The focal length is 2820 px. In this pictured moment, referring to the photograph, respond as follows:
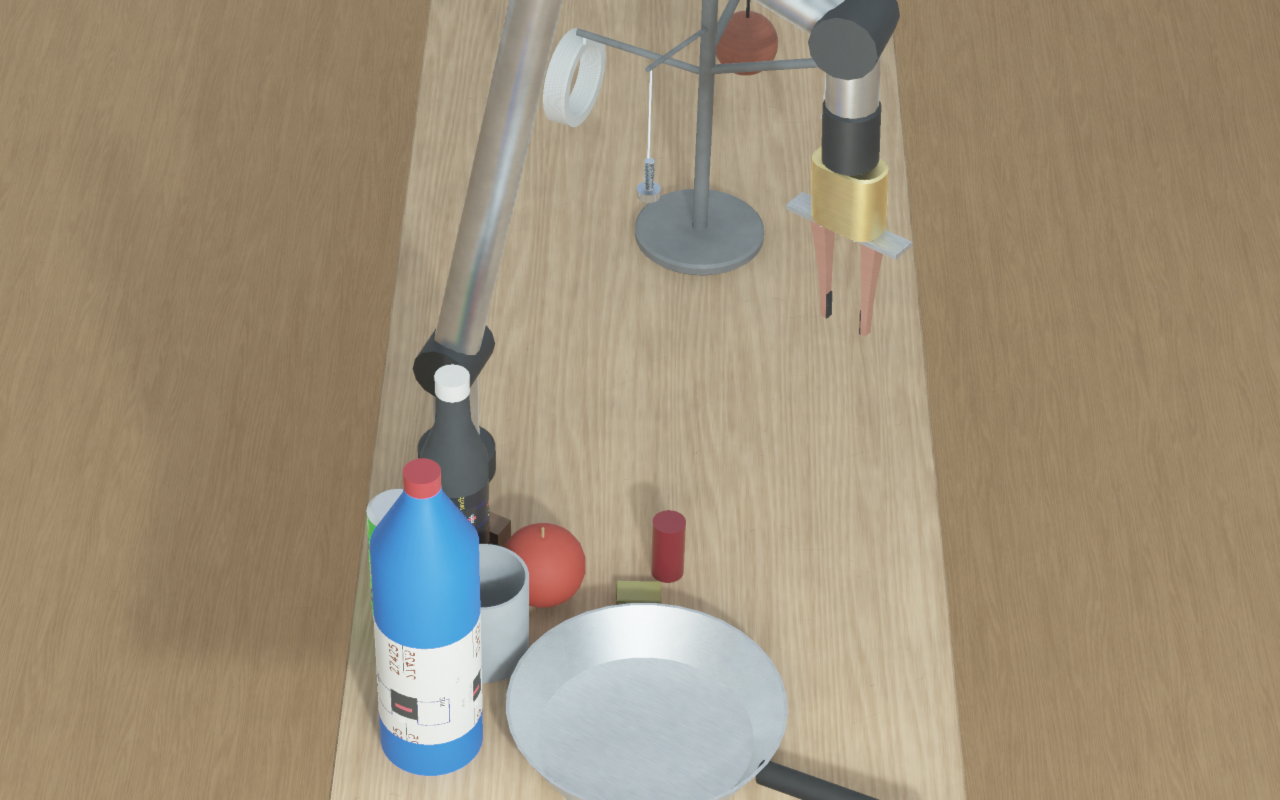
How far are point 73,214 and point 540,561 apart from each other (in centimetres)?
168.4

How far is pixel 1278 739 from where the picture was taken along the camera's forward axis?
327.7 cm

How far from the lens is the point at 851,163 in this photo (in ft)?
7.387

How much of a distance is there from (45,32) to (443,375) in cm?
209.0

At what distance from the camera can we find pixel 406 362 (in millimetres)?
2795

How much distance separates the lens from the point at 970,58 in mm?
4313

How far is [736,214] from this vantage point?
116.75 inches

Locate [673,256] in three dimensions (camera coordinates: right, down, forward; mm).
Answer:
(35, -148, 2910)

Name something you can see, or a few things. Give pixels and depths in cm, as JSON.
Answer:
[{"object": "block", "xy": [638, 592], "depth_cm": 254.3}, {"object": "bolt", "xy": [648, 187], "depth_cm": 275.8}]

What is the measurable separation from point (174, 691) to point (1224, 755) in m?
1.221

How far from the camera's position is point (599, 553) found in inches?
102.31

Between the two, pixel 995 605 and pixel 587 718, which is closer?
pixel 587 718

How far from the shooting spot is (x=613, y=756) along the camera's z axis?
2.408 m

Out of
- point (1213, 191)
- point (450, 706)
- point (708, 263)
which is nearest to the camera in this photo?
point (450, 706)

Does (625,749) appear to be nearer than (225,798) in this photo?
Yes

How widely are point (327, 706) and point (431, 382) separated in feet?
2.693

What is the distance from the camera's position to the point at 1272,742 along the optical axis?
10.741 feet

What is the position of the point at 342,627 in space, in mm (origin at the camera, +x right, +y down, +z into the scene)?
(-356, 272, 3378)
